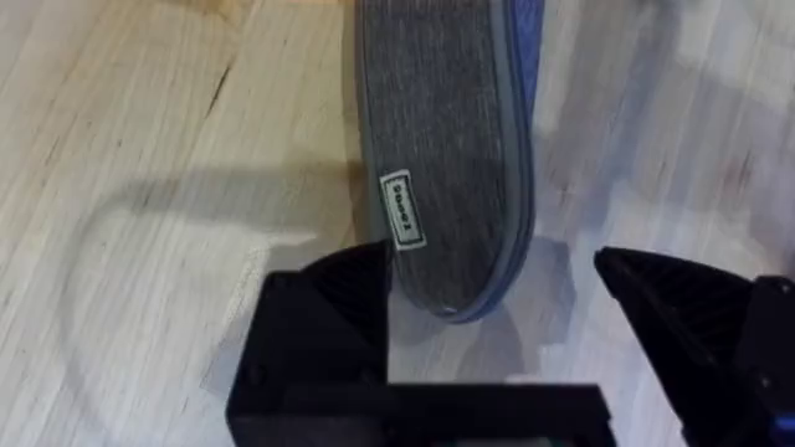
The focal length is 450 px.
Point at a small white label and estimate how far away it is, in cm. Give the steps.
Pixel: (395, 181)
Opposite edges: (393, 172), (412, 248)
Size in the image = sqrt((412 - 393)^2 + (248 - 172)^2) = 78 px
Real size: about 3.8 cm
Depth = focal length * real size / size in the image = 450 * 3.8 / 78 = 21.9 cm
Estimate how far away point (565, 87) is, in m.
0.289
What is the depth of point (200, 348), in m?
0.233
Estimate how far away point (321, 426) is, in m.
0.109
